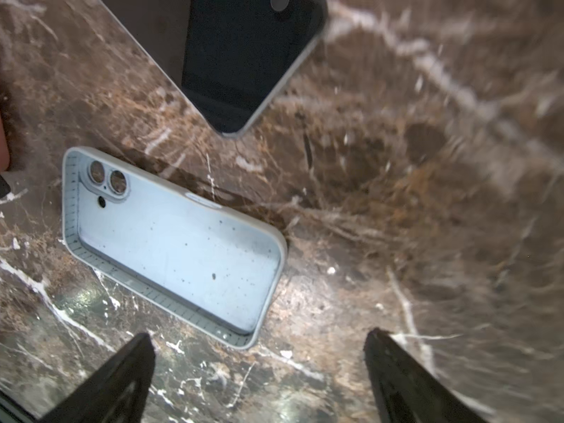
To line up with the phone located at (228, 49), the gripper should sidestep left.
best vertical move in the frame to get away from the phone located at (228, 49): down
